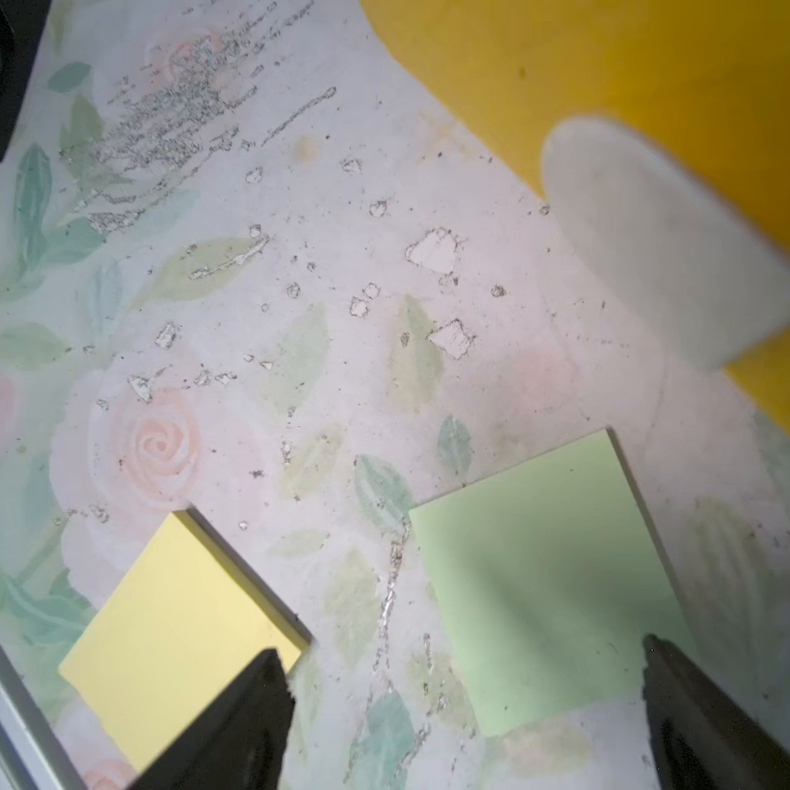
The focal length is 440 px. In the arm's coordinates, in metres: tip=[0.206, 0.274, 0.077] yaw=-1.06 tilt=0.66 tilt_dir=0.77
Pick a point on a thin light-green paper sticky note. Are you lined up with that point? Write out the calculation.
Thin light-green paper sticky note: at (548, 588)
Spot straight below the gripper: (506, 595)
Gap right in the image ≈ 0.015 m
Gap up in the image ≈ 0.003 m
Image right, in the arm's axes = (cos(yaw), sin(yaw)) = (cos(-1.06), sin(-1.06)) = (0.489, -0.872)
Image up, in the arm's axes = (-sin(yaw), cos(yaw)) = (0.872, 0.489)
Move = gap right * image right + gap up * image up = 0.015 * (0.489, -0.872) + 0.003 * (0.872, 0.489) = (0.010, -0.012) m
Target = tip + move = (0.206, 0.274) + (0.010, -0.012) = (0.216, 0.262) m
Length of the move = sqrt(0.010^2 + (-0.012)^2) = 0.016 m
Lined up (within 0.02 m)? 0.016 < 0.02, so yes
